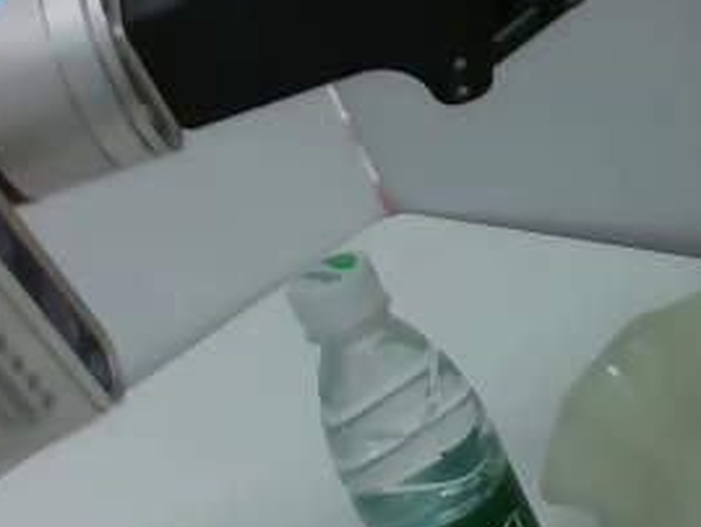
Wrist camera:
How much is the width of the bottle cap at (337,296) in millimetres?
29 millimeters
From the camera, how far is the bottle cap at (337,296) in millimetres?
537 millimeters
